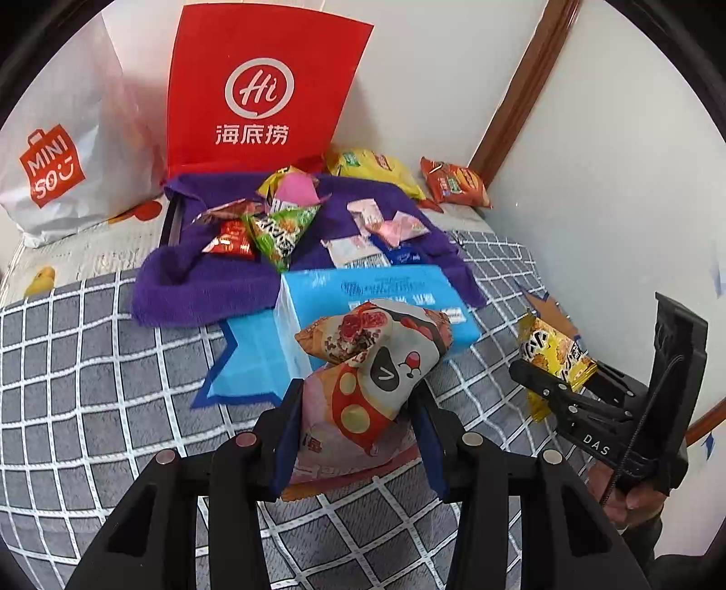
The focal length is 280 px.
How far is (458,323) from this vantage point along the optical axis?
0.734 feet

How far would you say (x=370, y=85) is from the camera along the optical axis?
1.253ft

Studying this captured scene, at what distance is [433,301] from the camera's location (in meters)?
0.227

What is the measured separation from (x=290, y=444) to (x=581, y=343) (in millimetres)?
510

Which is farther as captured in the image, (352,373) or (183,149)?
(183,149)

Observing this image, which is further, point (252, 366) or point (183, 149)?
point (183, 149)

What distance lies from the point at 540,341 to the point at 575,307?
484 mm

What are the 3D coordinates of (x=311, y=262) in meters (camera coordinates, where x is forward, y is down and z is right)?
(0.287, -0.056, -0.048)

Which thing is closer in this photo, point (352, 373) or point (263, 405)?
point (352, 373)

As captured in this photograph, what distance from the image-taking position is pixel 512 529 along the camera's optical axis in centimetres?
17.3

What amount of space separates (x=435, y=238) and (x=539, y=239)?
400 millimetres

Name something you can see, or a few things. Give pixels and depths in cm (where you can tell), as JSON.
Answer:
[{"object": "green triangular packet", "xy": [279, 229], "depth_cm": 24.9}, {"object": "purple towel", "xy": [204, 282]}, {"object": "pink panda-print snack bag", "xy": [363, 400], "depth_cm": 8.9}]

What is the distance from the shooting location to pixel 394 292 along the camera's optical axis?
0.710ft

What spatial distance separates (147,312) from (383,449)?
20.3 centimetres

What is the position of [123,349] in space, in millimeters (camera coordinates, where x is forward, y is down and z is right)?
(167, 28, -191)

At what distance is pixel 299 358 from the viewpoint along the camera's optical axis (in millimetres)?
182

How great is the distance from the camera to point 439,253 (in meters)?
0.338

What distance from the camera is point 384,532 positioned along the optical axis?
0.150 metres
